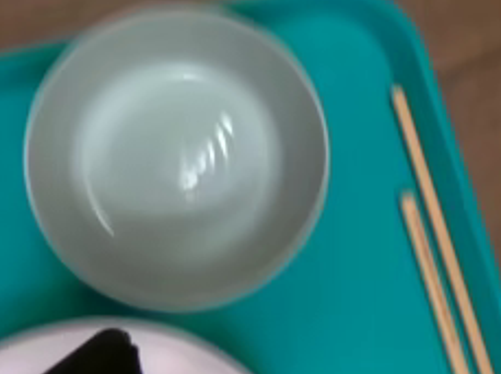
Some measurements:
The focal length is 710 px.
direct distance the wooden chopstick at (408, 200)–the white bowl at (176, 154): 113 mm
the wooden chopstick at (408, 200) camera depth: 348 mm
gripper opening for the white bowl at (176, 154): 119 mm
viewer distance to the white bowl at (176, 154): 326 mm
